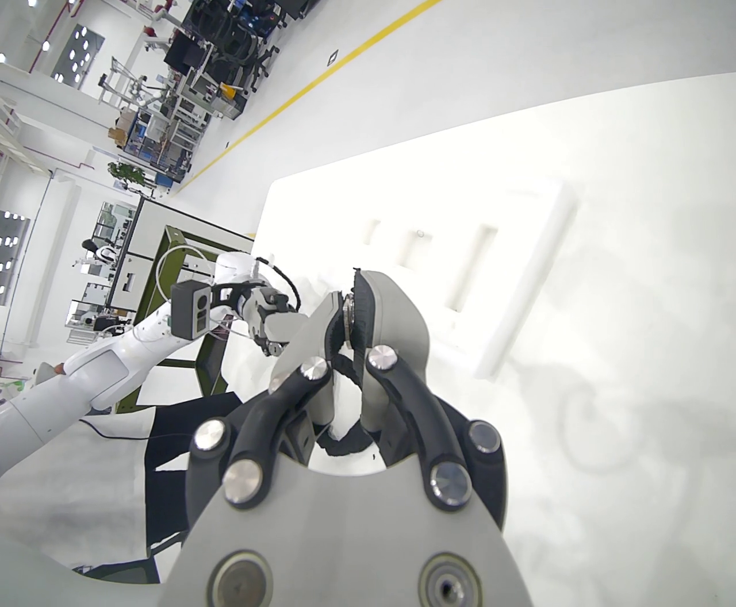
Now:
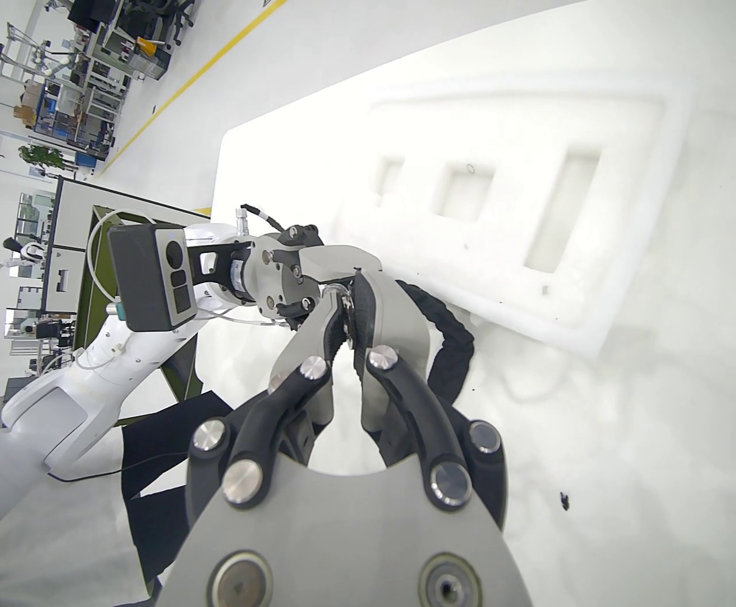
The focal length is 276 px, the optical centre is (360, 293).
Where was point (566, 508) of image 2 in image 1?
hidden
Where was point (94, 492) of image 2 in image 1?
[123, 451]
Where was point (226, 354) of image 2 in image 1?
[246, 357]
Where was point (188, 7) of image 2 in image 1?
[266, 60]
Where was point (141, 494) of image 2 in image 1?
[158, 469]
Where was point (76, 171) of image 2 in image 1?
[154, 189]
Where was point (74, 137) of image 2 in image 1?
[157, 160]
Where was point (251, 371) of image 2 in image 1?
[263, 372]
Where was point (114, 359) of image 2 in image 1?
[160, 339]
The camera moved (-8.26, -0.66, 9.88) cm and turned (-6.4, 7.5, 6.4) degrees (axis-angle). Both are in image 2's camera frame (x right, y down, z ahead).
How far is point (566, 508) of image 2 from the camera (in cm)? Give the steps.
In image 1: hidden, so can't triangulate
Estimated depth ≈ 22.1 cm
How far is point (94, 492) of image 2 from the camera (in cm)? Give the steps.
In image 1: (123, 451)
Lens distortion: too large to triangulate
Estimated depth ≈ 49.5 cm
